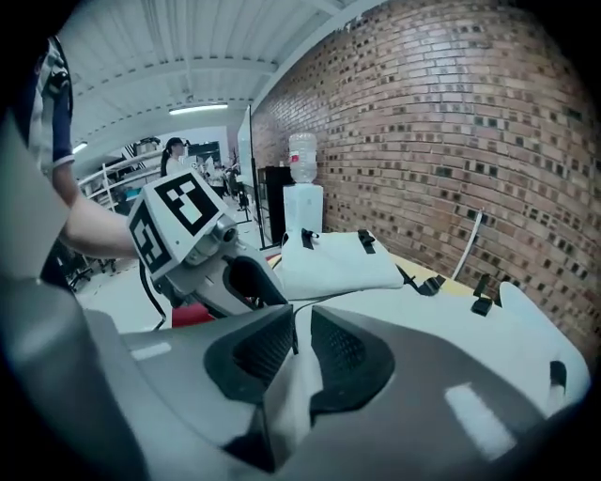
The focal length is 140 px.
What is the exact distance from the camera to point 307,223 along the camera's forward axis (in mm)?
1286

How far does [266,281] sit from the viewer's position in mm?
184

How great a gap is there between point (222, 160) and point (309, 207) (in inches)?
143.65

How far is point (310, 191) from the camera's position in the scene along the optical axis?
3.868 feet

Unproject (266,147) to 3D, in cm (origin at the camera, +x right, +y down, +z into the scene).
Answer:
(-70.5, -161.8, 231.4)

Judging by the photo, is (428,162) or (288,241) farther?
(428,162)

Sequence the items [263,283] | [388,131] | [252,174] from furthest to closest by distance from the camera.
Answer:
1. [252,174]
2. [388,131]
3. [263,283]

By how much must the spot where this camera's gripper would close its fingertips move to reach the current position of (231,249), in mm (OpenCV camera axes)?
(-82, -37, 55)

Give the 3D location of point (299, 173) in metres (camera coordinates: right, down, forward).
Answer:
(-0.049, -0.548, 1.177)

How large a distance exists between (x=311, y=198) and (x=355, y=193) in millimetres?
374

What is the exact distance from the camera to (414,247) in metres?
0.792

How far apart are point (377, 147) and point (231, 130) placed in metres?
3.956

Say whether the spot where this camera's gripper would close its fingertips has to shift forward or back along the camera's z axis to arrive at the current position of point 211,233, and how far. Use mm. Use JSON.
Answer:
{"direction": "forward", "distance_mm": 25}

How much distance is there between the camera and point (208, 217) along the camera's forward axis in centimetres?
11.8

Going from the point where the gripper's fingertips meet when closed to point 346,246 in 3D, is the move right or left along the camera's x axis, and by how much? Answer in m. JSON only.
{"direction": "right", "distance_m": 0.106}

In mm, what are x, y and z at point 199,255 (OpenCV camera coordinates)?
(-99, 18, 115)

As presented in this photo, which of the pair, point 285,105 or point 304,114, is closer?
point 304,114

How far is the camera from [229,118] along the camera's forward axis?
110.43 inches

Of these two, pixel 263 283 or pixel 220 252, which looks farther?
pixel 263 283

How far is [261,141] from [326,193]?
6.863 feet

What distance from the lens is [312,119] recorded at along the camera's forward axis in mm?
1217

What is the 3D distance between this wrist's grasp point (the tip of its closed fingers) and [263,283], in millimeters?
95

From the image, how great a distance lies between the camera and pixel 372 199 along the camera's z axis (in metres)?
0.977

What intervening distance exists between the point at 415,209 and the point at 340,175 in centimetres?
67.6

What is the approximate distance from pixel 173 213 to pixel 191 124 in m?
4.444

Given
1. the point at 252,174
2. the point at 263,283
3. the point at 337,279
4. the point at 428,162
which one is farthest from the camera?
the point at 252,174

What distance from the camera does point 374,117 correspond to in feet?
2.437
